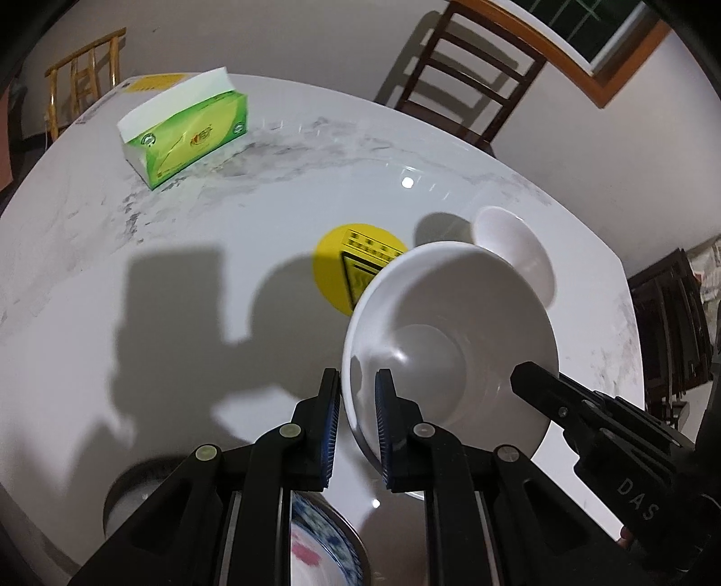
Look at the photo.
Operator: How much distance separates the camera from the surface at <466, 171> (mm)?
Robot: ~358 millimetres
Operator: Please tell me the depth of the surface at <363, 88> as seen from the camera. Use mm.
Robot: ~762 millimetres
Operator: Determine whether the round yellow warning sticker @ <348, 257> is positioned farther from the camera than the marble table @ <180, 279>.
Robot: Yes
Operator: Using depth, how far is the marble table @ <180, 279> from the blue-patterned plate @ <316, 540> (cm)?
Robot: ~21.5 centimetres
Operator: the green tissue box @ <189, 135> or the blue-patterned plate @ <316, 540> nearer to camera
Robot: The blue-patterned plate
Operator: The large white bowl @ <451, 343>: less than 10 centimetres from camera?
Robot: No
